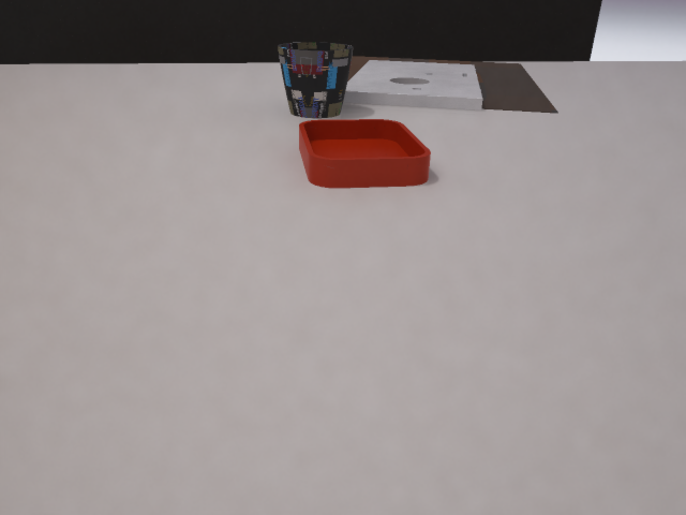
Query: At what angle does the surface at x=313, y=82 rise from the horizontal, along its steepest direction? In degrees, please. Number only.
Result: 80
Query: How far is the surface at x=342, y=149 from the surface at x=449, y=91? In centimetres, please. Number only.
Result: 19.8
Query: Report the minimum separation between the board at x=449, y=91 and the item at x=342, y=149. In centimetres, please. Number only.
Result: 12.6
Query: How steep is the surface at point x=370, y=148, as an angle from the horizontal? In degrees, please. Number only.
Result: 0
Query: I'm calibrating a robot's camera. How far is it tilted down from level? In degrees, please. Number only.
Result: 26
